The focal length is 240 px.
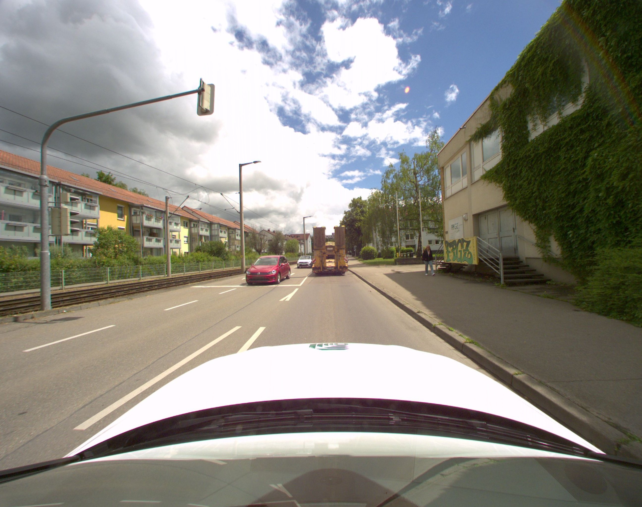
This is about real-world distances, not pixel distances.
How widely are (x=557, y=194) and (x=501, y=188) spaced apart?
332 cm

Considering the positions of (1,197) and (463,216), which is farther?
(1,197)

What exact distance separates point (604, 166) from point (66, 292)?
22.9 meters

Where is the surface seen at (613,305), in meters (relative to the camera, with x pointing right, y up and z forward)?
(5.36, -0.98, 4.48)

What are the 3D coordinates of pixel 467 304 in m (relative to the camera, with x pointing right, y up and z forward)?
(3.67, -1.33, 6.21)

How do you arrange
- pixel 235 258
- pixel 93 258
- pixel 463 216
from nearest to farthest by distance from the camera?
1. pixel 463 216
2. pixel 93 258
3. pixel 235 258

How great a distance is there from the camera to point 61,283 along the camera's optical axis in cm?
1554

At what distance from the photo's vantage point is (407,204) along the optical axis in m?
29.4

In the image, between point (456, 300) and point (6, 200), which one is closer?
point (456, 300)

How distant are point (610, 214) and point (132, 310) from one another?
1304 cm

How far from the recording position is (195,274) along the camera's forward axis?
999 inches

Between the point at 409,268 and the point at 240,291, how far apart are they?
14.0 meters

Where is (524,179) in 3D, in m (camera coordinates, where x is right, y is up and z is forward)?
(7.24, 2.60, 8.75)

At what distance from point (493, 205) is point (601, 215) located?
568cm

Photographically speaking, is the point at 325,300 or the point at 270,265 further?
the point at 270,265

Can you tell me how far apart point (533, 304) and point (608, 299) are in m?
1.29

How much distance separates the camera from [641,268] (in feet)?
13.8

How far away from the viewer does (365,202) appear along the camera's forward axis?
31.8 meters

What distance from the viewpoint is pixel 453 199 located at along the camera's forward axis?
1541 centimetres

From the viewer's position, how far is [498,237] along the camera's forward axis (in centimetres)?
1145

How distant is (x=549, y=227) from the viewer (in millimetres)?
7967

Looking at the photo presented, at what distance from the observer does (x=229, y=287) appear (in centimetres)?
1240

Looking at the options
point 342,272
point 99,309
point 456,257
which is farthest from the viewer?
point 342,272
